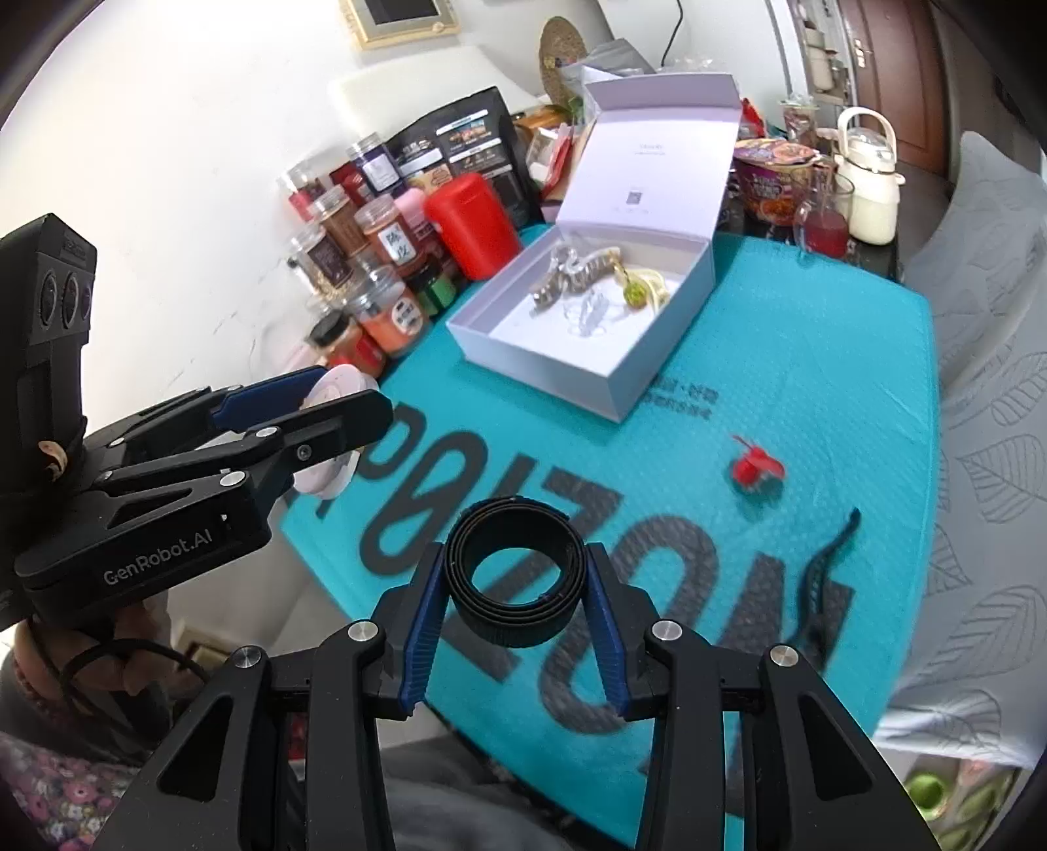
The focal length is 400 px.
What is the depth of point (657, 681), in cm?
6.3
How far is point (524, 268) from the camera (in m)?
0.483
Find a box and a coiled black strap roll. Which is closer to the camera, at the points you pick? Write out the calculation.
Box: pixel (648, 179), depth ≈ 39.6 cm
Coiled black strap roll: pixel (496, 524), depth ≈ 12.0 cm
Depths: 12.0 < 39.6
Closer: coiled black strap roll
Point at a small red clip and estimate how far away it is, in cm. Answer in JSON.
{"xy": [754, 465], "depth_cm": 25.7}
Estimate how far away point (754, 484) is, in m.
0.262
